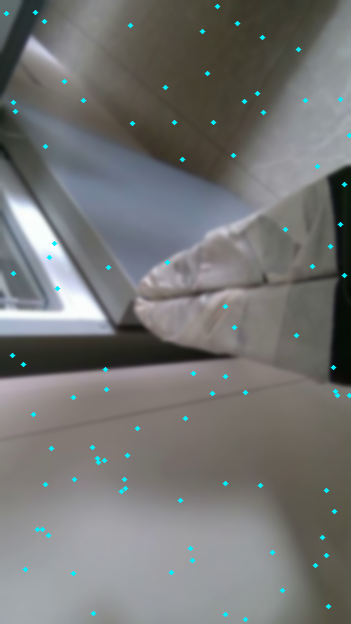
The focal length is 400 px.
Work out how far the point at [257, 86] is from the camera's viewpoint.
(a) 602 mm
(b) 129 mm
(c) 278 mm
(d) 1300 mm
d

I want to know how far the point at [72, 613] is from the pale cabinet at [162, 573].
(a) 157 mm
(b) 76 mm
b

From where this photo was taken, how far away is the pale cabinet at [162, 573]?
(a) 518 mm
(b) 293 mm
b

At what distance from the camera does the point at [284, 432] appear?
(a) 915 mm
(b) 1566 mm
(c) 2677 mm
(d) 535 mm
d

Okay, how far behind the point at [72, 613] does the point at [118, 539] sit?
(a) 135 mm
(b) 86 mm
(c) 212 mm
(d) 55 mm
d

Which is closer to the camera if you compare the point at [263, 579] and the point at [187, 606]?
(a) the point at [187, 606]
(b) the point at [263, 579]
a

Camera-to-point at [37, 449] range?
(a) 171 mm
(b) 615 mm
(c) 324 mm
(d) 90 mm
c

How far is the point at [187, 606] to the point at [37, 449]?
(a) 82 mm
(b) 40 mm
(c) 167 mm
c

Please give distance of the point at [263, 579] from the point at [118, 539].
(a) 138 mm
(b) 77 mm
a

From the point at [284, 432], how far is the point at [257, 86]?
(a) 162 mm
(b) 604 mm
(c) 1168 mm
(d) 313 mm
c

